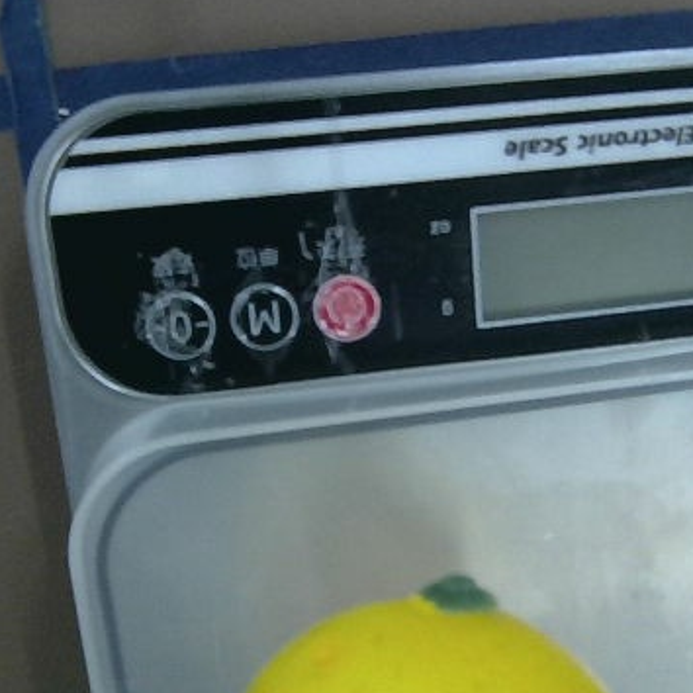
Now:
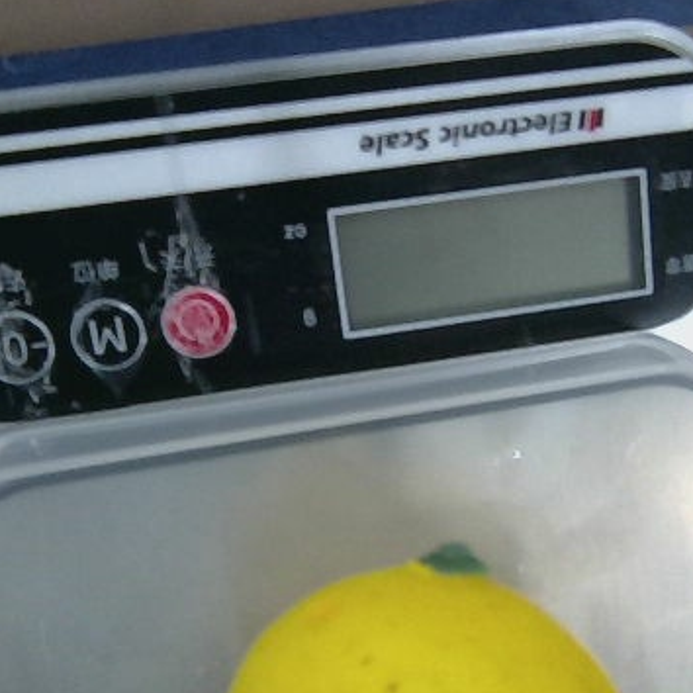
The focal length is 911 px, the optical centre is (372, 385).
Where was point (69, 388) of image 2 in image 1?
[225, 365]
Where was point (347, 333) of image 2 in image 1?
[480, 323]
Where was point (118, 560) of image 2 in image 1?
[273, 523]
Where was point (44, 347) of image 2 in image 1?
[206, 326]
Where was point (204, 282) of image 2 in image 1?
[355, 271]
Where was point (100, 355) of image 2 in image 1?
[256, 335]
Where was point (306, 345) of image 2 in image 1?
[442, 333]
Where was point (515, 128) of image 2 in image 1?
[646, 138]
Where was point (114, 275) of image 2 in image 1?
[274, 261]
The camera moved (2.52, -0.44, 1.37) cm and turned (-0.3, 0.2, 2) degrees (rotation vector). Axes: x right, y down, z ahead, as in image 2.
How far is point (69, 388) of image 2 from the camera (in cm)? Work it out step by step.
Same point in image 1: (225, 365)
Lens distortion: small
Without the rotation = (225, 365) rotated by (0.3, -0.2, -2) degrees = (221, 365)
Disparity in x = 221 - 69 = 152 px
Pixels from centre = 221 - 372 = -151 px
Depth = (focal length × move right - pixels from centre × move ahead) / disparity = (911 × 2.52 - (-151) × 1.37) / 152 = (2295.72 - (-206.87)) / 152 = 2502.59 / 152 = 16.5 cm
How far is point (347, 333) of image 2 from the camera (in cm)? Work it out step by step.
Same point in image 1: (480, 323)
Lens distortion: small
Without the rotation = (480, 323) rotated by (0.3, -0.2, -2) degrees = (475, 315)
Disparity in x = 475 - 347 = 128 px
Pixels from centre = 475 - 372 = 103 px
Depth = (focal length × move right - pixels from centre × move ahead) / disparity = (911 × 2.52 - 103 × 1.37) / 128 = (2295.72 - 141.11) / 128 = 2154.61 / 128 = 16.8 cm
